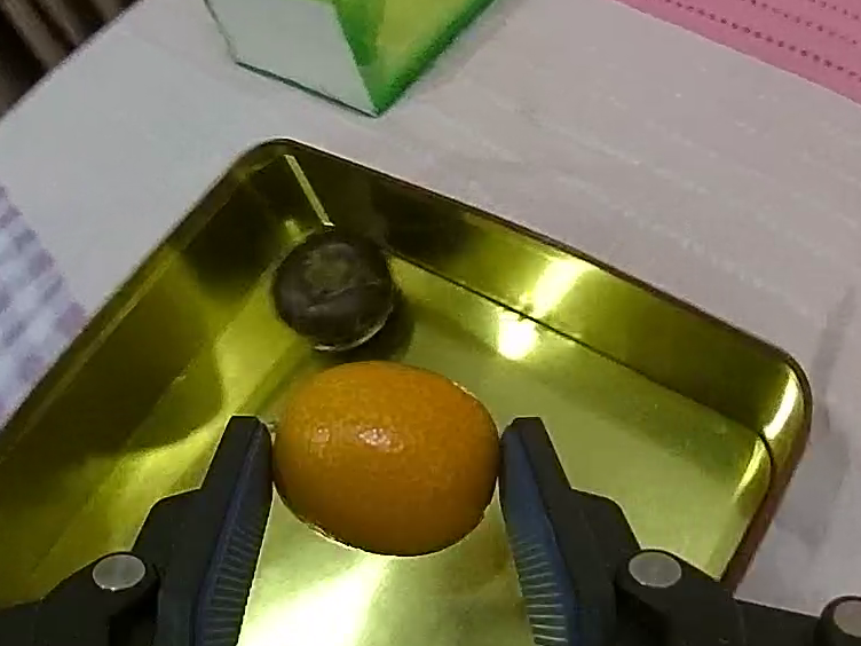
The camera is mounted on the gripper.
- To push the gold tin tray located at (642, 316) off the farther of the photo's left and right edges, which side of it do I poke, left or right?
A) right
B) left
- A
- Which half of the picture would contain the part of the gold tin tray located at (642, 316), left or right, after a flip that keeps the left and right edges where they are?
A) right
B) left
- A
